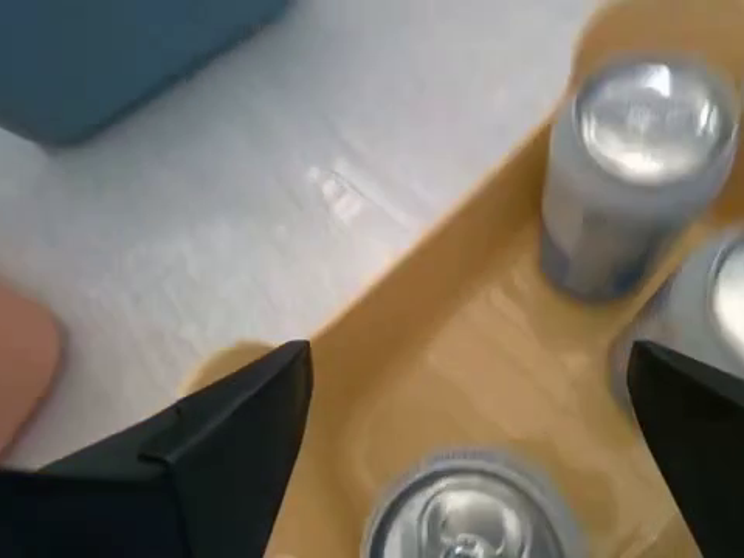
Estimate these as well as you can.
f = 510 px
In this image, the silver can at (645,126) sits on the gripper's right.
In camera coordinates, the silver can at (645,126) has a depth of 17.4 cm.
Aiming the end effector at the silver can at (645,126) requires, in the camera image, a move up.
